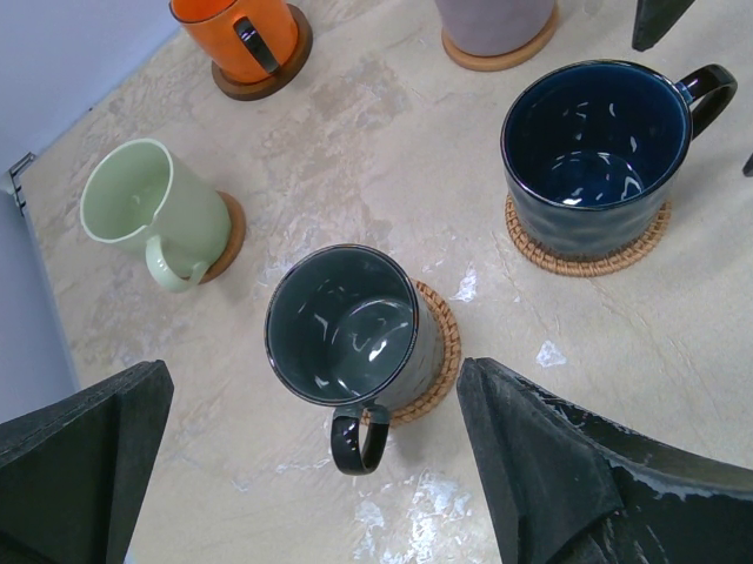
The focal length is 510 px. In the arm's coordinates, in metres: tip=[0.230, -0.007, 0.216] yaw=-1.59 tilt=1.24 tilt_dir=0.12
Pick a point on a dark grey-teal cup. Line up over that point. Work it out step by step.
Dark grey-teal cup: at (354, 340)
Where the gripper would land: (452, 436)
Offset right in the image ≈ -0.059 m
Offset up in the image ≈ 0.066 m
Image right, in the arm's axes = (cos(yaw), sin(yaw)) = (cos(-1.59), sin(-1.59)) = (-0.019, -1.000)
Image up, in the arm's axes = (-sin(yaw), cos(yaw)) = (1.000, -0.019)
Move = offset right × image right + offset up × image up = -0.059 × (-0.019, -1.000) + 0.066 × (1.000, -0.019) = (0.067, 0.058) m
Target = tip + move = (0.230, -0.007) + (0.067, 0.058) = (0.297, 0.051) m
Distance to move = √(0.067² + 0.058²) = 0.089 m
Lined up before moving (within 0.02 m)? 0.089 ≥ 0.02, so no
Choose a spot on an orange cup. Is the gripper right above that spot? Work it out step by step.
Orange cup: at (242, 29)
Where the gripper would land: (452, 436)
Offset right in the image ≈ -0.124 m
Offset up in the image ≈ 0.311 m
Image right, in the arm's axes = (cos(yaw), sin(yaw)) = (cos(-1.59), sin(-1.59)) = (-0.019, -1.000)
Image up, in the arm's axes = (-sin(yaw), cos(yaw)) = (1.000, -0.019)
Move = offset right × image right + offset up × image up = -0.124 × (-0.019, -1.000) + 0.311 × (1.000, -0.019) = (0.313, 0.118) m
Target = tip + move = (0.230, -0.007) + (0.313, 0.118) = (0.543, 0.111) m
Distance to move = √(0.313² + 0.118²) = 0.335 m
Lined up (within 0.02 m)? 0.335 ≥ 0.02, so no
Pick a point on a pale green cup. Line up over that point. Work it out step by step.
Pale green cup: at (171, 237)
Where the gripper would land: (452, 436)
Offset right in the image ≈ -0.180 m
Offset up in the image ≈ 0.141 m
Image right, in the arm's axes = (cos(yaw), sin(yaw)) = (cos(-1.59), sin(-1.59)) = (-0.019, -1.000)
Image up, in the arm's axes = (-sin(yaw), cos(yaw)) = (1.000, -0.019)
Move = offset right × image right + offset up × image up = -0.180 × (-0.019, -1.000) + 0.141 × (1.000, -0.019) = (0.144, 0.177) m
Target = tip + move = (0.230, -0.007) + (0.144, 0.177) = (0.374, 0.170) m
Distance to move = √(0.144² + 0.177²) = 0.228 m
Lined up before moving (within 0.02 m)? 0.228 ≥ 0.02, so no
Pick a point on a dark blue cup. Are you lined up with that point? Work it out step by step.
Dark blue cup: at (604, 122)
Where the gripper would land: (452, 436)
Offset right in the image ≈ 0.116 m
Offset up in the image ≈ 0.167 m
Image right, in the arm's axes = (cos(yaw), sin(yaw)) = (cos(-1.59), sin(-1.59)) = (-0.019, -1.000)
Image up, in the arm's axes = (-sin(yaw), cos(yaw)) = (1.000, -0.019)
Move = offset right × image right + offset up × image up = 0.116 × (-0.019, -1.000) + 0.167 × (1.000, -0.019) = (0.165, -0.119) m
Target = tip + move = (0.230, -0.007) + (0.165, -0.119) = (0.395, -0.126) m
Distance to move = √(0.165² + (-0.119)²) = 0.203 m
Lined up (within 0.02 m)? 0.203 ≥ 0.02, so no
